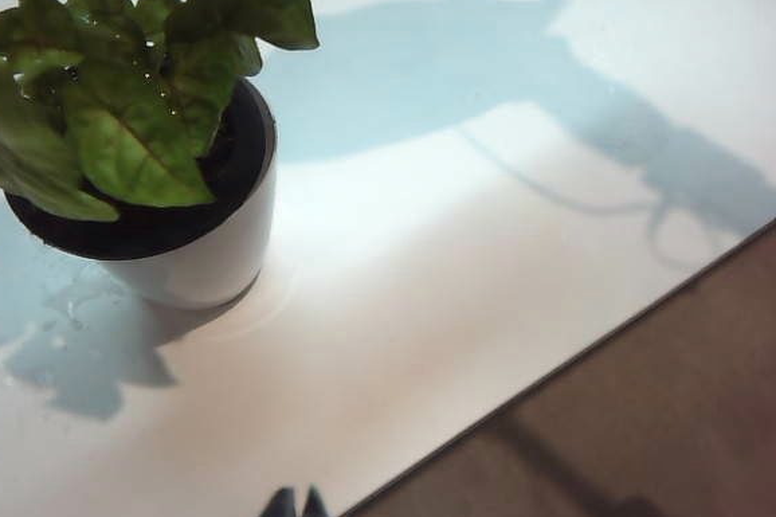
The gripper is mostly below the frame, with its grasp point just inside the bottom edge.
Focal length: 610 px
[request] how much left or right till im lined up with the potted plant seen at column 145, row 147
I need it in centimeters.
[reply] Best guess: 7.5 centimeters to the left.
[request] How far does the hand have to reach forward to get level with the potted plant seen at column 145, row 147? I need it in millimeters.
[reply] Roughly 167 millimeters ahead of the tips.
